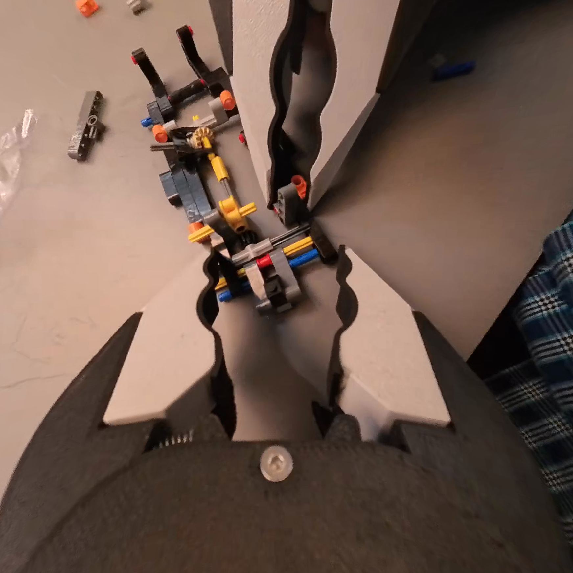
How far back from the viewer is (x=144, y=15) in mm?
204

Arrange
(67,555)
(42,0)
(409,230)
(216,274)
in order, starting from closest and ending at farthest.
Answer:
(67,555) → (216,274) → (409,230) → (42,0)

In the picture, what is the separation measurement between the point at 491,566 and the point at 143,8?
0.347 meters

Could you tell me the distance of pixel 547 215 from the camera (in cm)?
14.8

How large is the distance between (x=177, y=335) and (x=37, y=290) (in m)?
0.149

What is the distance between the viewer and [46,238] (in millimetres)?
170

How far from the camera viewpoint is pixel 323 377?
14.0 cm

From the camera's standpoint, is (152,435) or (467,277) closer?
(152,435)

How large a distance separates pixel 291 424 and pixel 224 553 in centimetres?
10.2

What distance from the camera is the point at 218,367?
7.2 cm

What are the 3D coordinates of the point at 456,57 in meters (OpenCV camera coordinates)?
(0.111, -0.150, 0.173)

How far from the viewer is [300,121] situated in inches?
6.81

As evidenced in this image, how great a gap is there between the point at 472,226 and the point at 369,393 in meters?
0.132

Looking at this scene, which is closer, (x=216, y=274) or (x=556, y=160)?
(x=216, y=274)

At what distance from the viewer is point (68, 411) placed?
61 millimetres

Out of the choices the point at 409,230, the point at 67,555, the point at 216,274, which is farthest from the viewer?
the point at 409,230

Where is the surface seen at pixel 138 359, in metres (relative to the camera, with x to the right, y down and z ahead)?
(-0.042, 0.020, 0.073)

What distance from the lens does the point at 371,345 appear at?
79 mm

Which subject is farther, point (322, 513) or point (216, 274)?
point (216, 274)

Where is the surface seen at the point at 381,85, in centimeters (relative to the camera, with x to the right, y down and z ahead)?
(4.0, -8.6, 11.2)

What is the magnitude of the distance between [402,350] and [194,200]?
0.464 ft

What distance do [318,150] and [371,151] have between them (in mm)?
51

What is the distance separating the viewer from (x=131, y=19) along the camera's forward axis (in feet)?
0.669
